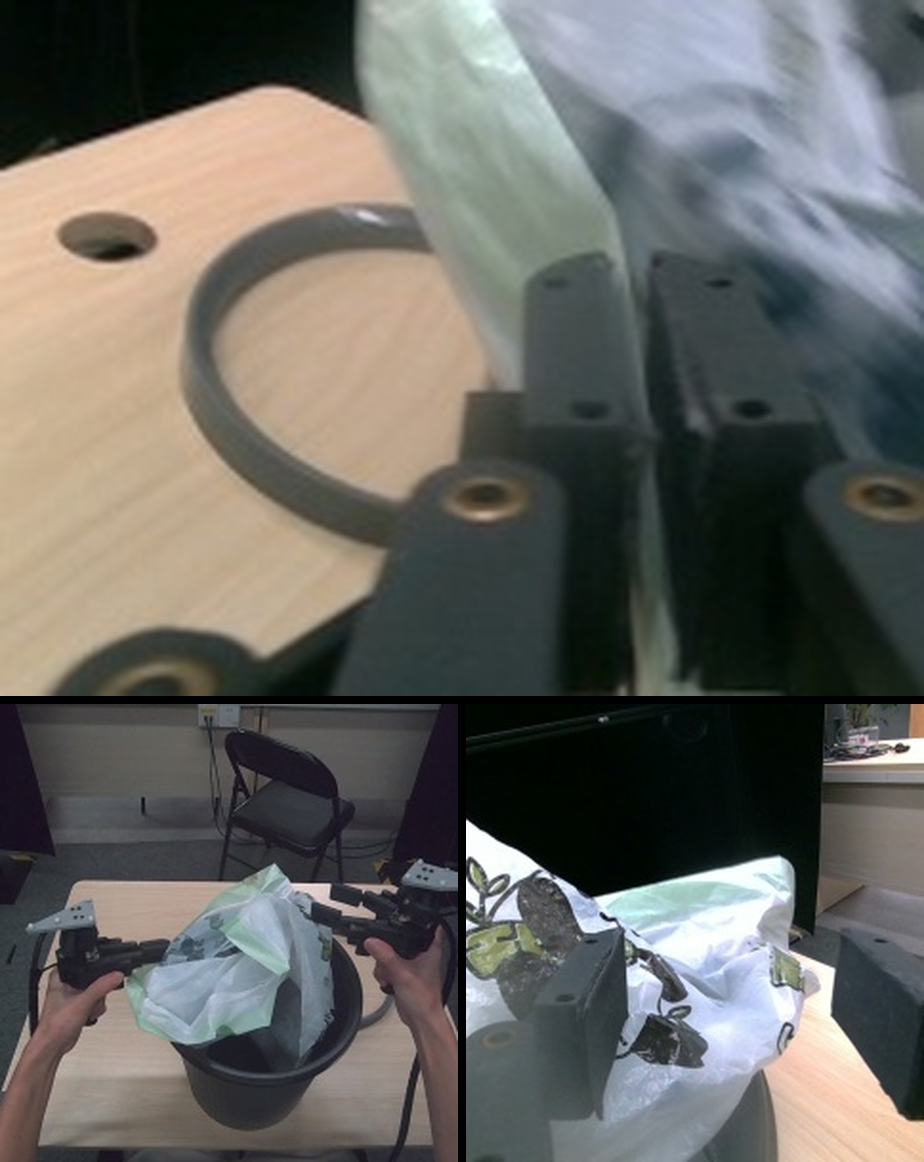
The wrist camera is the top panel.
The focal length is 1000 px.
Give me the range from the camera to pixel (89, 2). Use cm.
151.7 centimeters.
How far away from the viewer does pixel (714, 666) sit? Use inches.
3.3 inches.
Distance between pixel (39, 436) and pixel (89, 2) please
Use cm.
128.7 centimeters.
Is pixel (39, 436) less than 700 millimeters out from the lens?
Yes.
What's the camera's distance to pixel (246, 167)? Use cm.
64.4 centimeters.
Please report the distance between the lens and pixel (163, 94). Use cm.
169.0 centimeters.
